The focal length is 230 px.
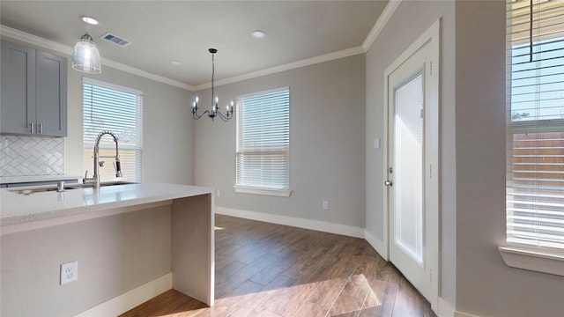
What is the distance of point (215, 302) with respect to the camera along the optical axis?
183 cm

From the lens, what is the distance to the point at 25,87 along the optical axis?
2.79m

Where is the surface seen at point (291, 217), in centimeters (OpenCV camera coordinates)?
(16, 100, 393)

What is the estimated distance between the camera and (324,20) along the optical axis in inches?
106

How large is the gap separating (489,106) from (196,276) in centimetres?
239

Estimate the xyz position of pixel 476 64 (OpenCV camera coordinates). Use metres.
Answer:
(1.23, -0.59, 1.46)

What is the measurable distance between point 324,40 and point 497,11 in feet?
6.60

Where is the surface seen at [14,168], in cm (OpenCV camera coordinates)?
(-343, 13, 296)

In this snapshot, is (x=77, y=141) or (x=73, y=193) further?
(x=77, y=141)

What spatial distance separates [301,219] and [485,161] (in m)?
2.75

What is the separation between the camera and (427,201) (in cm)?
181

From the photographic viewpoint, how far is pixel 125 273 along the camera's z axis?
5.58ft

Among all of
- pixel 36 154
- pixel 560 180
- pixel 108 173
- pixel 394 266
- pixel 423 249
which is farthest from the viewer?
pixel 108 173

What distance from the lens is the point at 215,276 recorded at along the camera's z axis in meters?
2.26

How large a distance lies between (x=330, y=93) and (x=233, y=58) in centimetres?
165

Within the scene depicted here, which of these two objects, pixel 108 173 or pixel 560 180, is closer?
pixel 560 180

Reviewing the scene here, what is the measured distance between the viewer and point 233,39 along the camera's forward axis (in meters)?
3.10

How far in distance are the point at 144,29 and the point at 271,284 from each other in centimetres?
328

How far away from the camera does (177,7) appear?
2439 millimetres

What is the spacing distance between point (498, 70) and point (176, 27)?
10.4 ft

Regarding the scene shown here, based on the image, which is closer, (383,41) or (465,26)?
(465,26)

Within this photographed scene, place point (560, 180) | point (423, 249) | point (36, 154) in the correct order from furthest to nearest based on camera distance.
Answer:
point (36, 154), point (423, 249), point (560, 180)

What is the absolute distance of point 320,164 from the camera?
369 cm
